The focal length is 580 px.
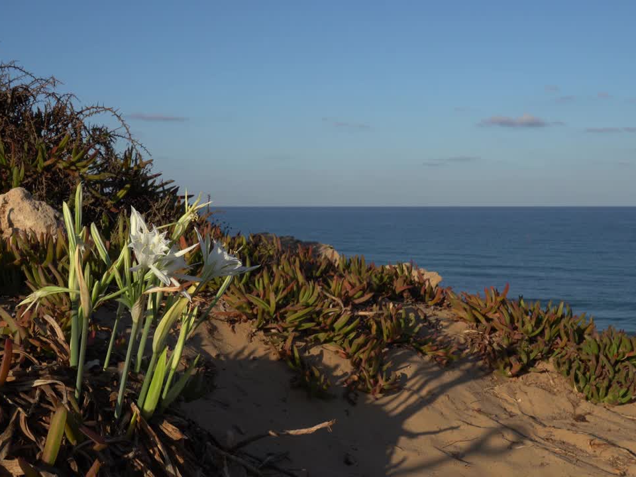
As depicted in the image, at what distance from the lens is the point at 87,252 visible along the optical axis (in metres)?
4.39

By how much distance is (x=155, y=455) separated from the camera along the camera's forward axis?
2706 mm

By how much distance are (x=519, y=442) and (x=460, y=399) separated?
2.34 feet

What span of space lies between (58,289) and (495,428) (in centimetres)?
384

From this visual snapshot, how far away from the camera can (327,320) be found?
16.5 feet

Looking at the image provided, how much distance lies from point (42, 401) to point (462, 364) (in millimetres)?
4286

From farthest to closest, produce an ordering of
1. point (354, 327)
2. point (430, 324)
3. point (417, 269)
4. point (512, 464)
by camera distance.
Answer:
1. point (417, 269)
2. point (430, 324)
3. point (354, 327)
4. point (512, 464)

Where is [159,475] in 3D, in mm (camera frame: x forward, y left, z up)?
(2666, 726, -1086)

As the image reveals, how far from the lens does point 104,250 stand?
2.44 metres

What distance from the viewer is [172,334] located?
452cm

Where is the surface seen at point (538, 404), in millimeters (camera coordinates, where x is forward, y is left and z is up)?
(5564, -2151, -1616)

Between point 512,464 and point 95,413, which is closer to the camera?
point 95,413

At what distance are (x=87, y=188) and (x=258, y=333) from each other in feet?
9.64

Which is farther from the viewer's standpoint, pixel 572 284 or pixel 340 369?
pixel 572 284

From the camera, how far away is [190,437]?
9.60ft

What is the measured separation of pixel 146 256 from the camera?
2.28 m

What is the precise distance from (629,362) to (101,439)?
5594 millimetres

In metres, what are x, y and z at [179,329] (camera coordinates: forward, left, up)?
(4.60, 1.10, -0.72)

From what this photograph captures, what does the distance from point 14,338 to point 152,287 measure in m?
1.10

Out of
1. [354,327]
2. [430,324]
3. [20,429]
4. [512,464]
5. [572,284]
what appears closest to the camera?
[20,429]

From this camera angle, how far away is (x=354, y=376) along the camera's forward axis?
472 cm

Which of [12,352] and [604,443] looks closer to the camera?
[12,352]

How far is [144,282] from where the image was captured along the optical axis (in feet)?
8.15
